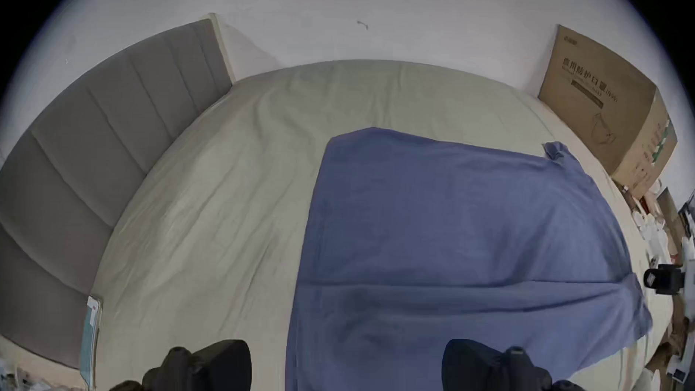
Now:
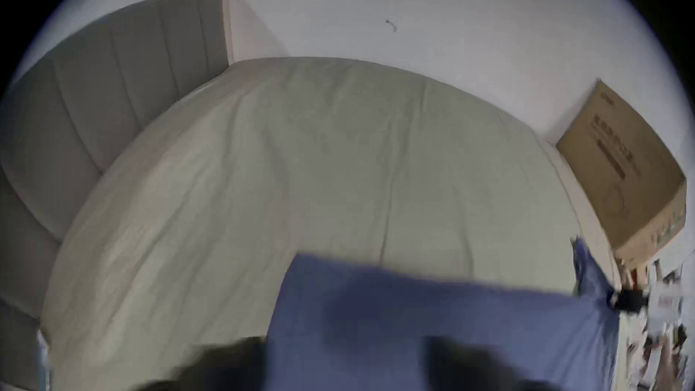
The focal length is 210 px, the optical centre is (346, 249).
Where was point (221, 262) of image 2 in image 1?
[272, 184]
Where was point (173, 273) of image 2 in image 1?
[236, 199]
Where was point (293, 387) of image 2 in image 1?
[330, 240]
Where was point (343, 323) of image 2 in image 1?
[359, 199]
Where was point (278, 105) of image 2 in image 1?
[288, 101]
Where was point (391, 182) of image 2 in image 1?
[379, 129]
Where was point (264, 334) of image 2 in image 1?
[307, 213]
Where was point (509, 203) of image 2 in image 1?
[478, 132]
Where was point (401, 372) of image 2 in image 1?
[407, 224]
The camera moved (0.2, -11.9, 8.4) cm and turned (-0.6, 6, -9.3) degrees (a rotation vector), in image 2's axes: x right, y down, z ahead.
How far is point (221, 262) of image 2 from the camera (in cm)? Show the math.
Same point in image 1: (272, 184)
Lens distortion: too large to triangulate
Depth ≈ 16.9 cm
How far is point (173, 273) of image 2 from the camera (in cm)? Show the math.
Same point in image 1: (236, 199)
Lens distortion: too large to triangulate
Depth ≈ 15.6 cm
